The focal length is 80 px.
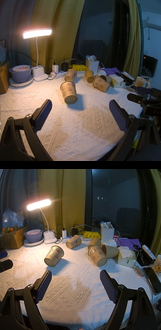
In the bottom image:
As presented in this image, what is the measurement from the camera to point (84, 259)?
37.2 centimetres

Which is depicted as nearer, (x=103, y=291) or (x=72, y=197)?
(x=103, y=291)

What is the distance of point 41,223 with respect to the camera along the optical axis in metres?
0.54

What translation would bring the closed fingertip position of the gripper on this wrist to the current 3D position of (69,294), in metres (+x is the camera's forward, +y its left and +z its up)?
(0.072, 0.027, -0.101)

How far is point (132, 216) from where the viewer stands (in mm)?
734

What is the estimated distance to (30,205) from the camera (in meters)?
0.32

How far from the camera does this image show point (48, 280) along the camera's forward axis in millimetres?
94

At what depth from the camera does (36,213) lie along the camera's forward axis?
0.49 meters

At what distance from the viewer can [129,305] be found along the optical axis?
150mm

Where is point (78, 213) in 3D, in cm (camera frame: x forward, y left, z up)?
(53.4, 1.5, 27.7)

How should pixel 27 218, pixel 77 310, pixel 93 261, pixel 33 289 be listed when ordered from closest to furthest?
1. pixel 33 289
2. pixel 77 310
3. pixel 93 261
4. pixel 27 218

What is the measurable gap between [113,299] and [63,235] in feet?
1.75

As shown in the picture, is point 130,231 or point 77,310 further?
point 130,231

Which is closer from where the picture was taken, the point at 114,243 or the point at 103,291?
the point at 103,291

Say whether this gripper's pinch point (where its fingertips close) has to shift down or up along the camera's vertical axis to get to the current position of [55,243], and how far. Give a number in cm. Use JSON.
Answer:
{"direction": "up", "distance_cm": 8.0}

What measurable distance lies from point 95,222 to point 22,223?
25.34 inches

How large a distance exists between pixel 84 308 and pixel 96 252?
227mm

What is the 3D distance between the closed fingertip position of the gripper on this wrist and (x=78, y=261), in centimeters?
23.1

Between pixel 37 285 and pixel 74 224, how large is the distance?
1.849ft

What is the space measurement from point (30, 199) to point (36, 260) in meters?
0.52

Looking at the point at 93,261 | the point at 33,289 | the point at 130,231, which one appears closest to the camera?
the point at 33,289

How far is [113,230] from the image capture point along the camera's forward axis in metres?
0.52

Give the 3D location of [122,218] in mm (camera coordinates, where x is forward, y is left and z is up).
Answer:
(707, -475, 348)

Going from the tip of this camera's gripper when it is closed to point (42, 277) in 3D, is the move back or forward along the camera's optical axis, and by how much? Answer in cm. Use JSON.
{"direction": "back", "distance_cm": 4.0}

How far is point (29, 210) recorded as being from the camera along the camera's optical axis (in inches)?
13.65

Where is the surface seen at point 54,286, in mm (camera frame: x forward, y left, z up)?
(225, 84, -124)

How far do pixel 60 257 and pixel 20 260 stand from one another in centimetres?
24.4
